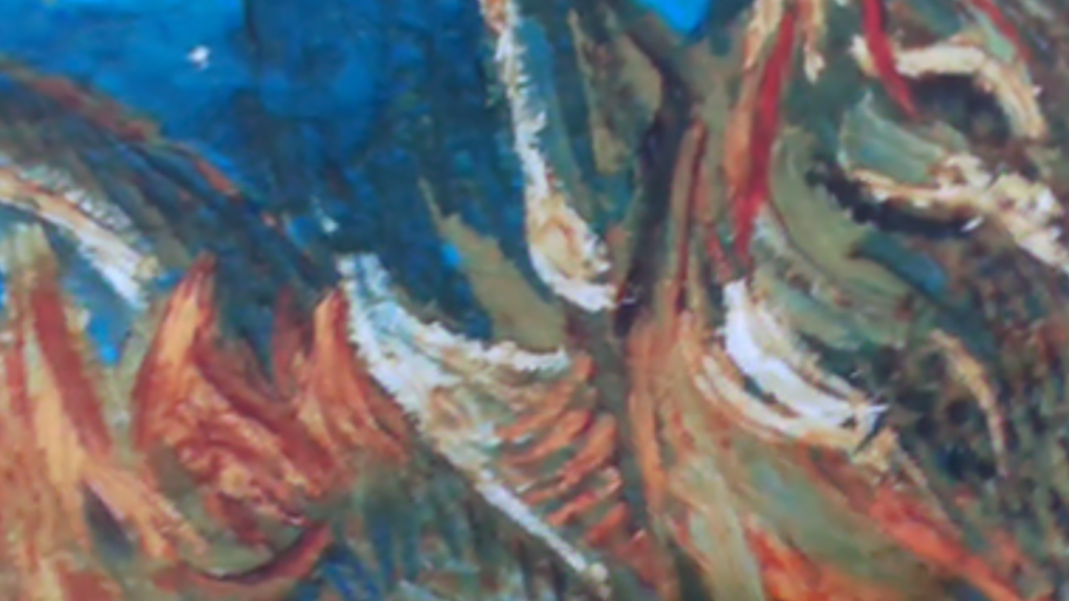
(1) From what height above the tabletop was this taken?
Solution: It's 0.278 m up.
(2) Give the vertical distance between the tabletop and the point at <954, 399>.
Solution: It's 0.000 m up.
